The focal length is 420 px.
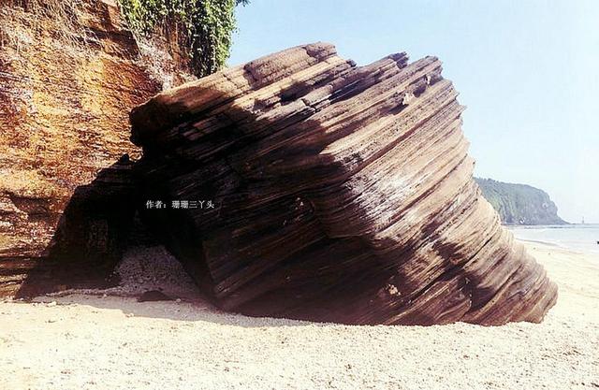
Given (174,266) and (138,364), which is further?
(174,266)

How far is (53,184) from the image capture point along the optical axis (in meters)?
9.61

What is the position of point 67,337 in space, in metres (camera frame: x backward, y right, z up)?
(-6.29, -3.45, -2.12)

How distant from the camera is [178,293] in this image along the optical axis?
9906mm

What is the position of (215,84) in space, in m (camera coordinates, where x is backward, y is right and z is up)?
(-8.12, -1.61, 2.12)

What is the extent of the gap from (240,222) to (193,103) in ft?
8.22

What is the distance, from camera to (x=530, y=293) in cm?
939

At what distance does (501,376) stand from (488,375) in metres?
0.18

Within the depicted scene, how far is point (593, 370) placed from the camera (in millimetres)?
5984

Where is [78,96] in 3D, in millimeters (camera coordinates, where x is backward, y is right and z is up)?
(-10250, -5369, 2384)

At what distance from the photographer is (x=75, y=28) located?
10.3 m

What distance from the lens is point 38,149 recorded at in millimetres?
9375

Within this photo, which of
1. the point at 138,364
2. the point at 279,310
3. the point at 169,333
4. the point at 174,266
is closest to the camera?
the point at 138,364

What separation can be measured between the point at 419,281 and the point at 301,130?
11.9 ft

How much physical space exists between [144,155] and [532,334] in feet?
30.8

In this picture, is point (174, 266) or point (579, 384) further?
point (174, 266)

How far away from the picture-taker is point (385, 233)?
7516 mm

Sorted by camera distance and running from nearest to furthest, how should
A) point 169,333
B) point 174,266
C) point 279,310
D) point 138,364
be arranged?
point 138,364
point 169,333
point 279,310
point 174,266

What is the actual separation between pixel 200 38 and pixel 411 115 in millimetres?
8101

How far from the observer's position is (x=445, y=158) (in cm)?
921

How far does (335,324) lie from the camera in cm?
783

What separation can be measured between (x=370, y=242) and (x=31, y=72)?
8.28 m

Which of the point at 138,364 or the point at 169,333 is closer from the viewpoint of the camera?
the point at 138,364
